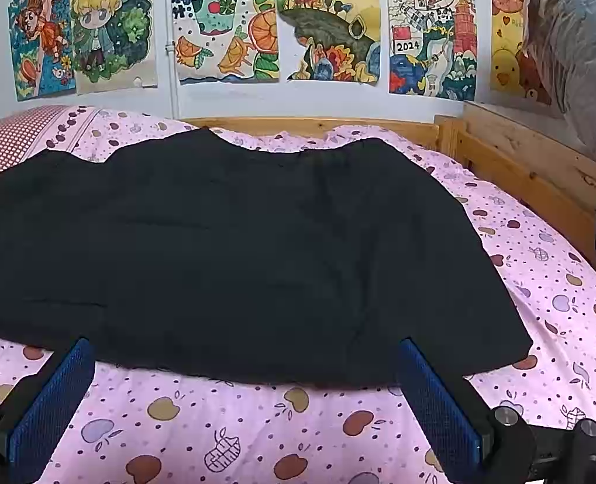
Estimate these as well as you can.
[INFO] point column 352, row 477 camera distance: 0.160 m
[INFO] point column 235, row 293 camera distance: 0.203 m
[INFO] point column 483, row 268 camera distance: 0.240 m
